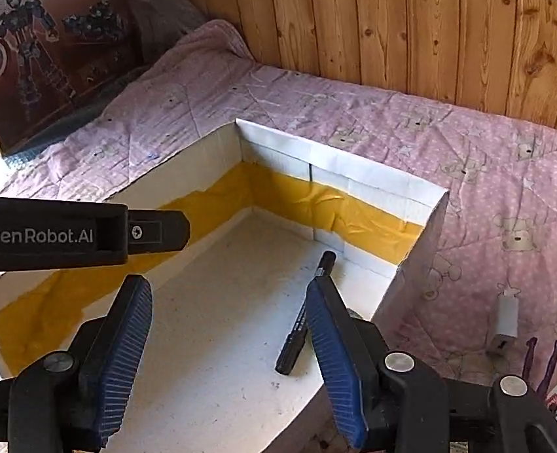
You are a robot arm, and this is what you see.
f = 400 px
what's the real distance the spot at (x=143, y=138) to the spot at (x=326, y=34)
Roughly is fine.
Answer: 0.38 m
How far does the spot at (x=326, y=34) lie from the point of view of this shot? Roughly is fine.
Answer: 0.67 m
Determine whether the spot at (x=494, y=69) is located at a distance greater than 0.3 m from the camera. Reply YES or NO.
Answer: YES
Of the two, the spot at (x=277, y=16) and the spot at (x=279, y=316), which one is farther back?
Answer: the spot at (x=277, y=16)
The spot at (x=42, y=394) to the spot at (x=279, y=316), how far? Roughly is fine.
Answer: 0.30 m
What is the distance between the camera and the spot at (x=143, y=138)? Roughly is fine.
Answer: 0.63 m
